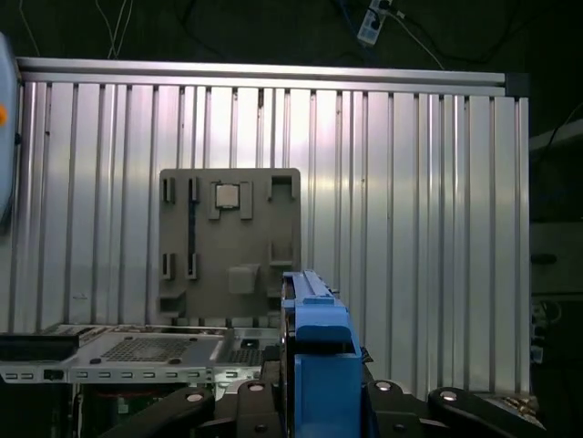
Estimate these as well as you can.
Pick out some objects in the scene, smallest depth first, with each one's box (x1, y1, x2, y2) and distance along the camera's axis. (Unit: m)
gray plastic tray: [159, 169, 301, 318], 0.529 m
white power strip: [357, 0, 386, 47], 1.399 m

